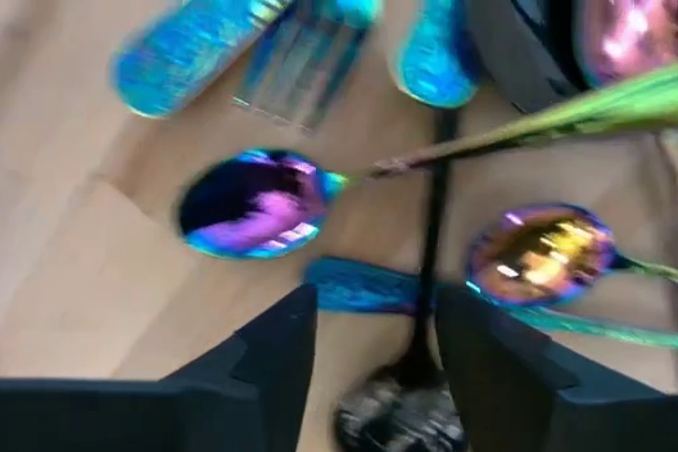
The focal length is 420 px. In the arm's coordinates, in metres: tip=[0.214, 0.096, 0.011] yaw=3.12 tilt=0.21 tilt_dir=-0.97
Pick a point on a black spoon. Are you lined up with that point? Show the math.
Black spoon: at (432, 204)
Spot straight below the gripper: (370, 290)
Offset right in the picture ≈ 0.016 m
Offset up in the picture ≈ 0.025 m
Picture right, in the arm's axes = (cos(yaw), sin(yaw)) = (cos(3.12), sin(3.12)) = (-1.000, 0.022)
Picture up, in the arm's axes = (-sin(yaw), cos(yaw)) = (-0.022, -1.000)
Move = offset right · picture right + offset up · picture up = 0.016 · (-1.000, 0.022) + 0.025 · (-0.022, -1.000) = (-0.017, -0.025) m
New position = tip + move = (0.214, 0.096) + (-0.017, -0.025) = (0.197, 0.071) m
Distance to move = √((-0.017)² + (-0.025)²) = 0.030 m
Lined up (within 0.02 m)? 0.030 ≥ 0.02, so no
